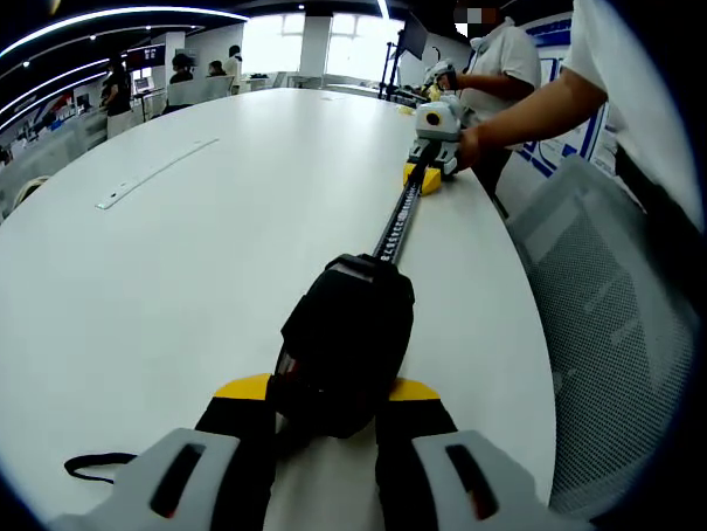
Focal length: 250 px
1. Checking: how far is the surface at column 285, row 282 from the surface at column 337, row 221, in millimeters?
100 mm
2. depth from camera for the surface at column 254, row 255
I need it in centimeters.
20.3 cm
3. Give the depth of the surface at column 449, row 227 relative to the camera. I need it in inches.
11.9 in
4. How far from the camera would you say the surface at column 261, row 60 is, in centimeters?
398.8 cm
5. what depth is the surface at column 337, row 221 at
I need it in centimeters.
26.1 cm
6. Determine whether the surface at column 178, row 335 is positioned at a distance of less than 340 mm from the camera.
yes
